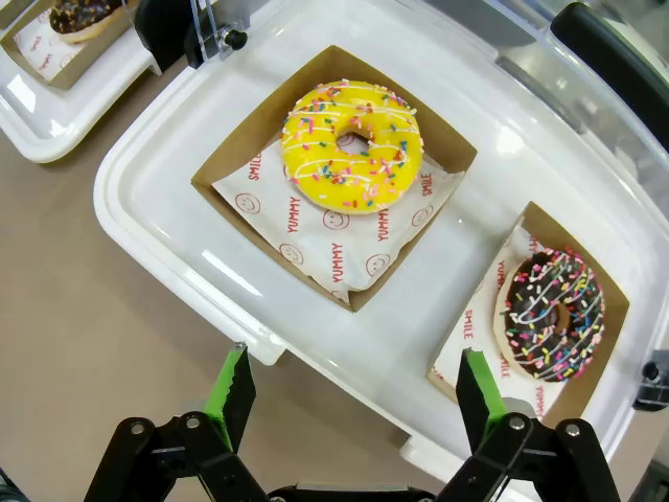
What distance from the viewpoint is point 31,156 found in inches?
8.67

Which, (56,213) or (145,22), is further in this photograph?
(56,213)

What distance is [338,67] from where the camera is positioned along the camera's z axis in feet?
0.828

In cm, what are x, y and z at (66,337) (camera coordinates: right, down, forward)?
(-19.9, 5.9, 23.0)

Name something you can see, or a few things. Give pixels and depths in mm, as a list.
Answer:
- yellow sprinkled donut (352,144): 251 mm

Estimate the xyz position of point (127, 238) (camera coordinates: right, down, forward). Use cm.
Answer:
(-13.2, -1.2, 21.8)

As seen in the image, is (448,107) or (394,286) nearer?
(394,286)

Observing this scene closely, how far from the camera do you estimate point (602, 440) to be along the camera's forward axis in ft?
0.767

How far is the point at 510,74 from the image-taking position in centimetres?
27.8

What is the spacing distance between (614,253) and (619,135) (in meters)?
0.105

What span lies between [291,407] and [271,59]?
0.847 feet

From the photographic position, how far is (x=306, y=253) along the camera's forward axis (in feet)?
0.811

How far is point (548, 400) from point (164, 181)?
1.067ft

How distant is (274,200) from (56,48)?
28.1 cm

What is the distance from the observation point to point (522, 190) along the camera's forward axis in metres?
0.276

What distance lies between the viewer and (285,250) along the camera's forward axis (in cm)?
24.5

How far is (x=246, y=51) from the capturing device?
0.852ft
